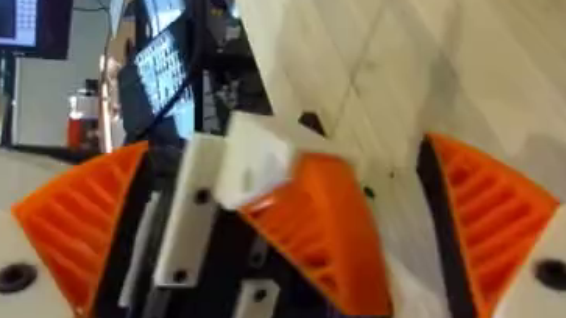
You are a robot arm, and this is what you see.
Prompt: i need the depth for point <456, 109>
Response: It's about 36.6 cm away.

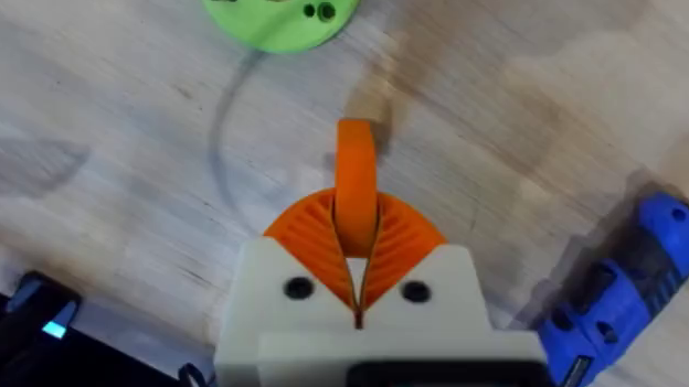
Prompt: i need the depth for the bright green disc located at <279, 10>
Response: It's about 20.5 cm away.

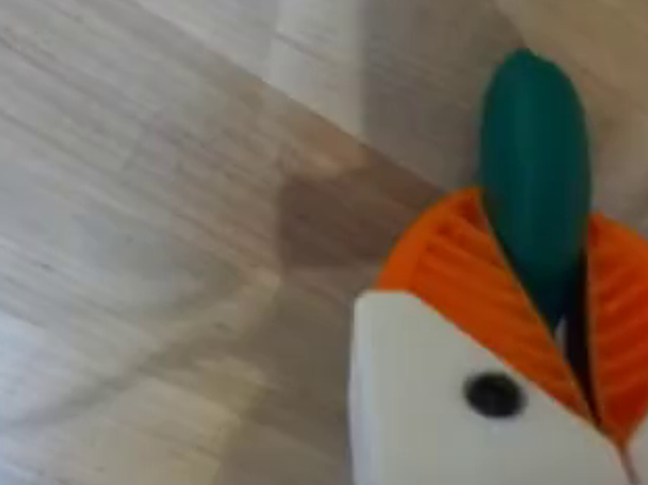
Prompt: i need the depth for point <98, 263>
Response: It's about 20.7 cm away.

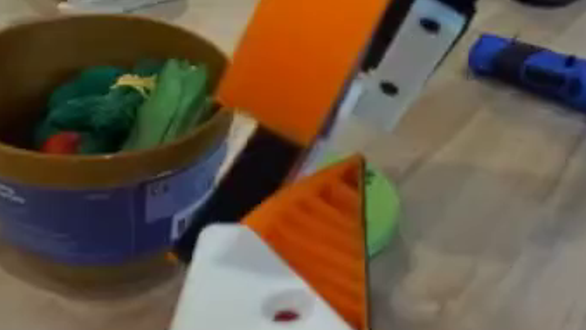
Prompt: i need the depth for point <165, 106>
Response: It's about 33.3 cm away.

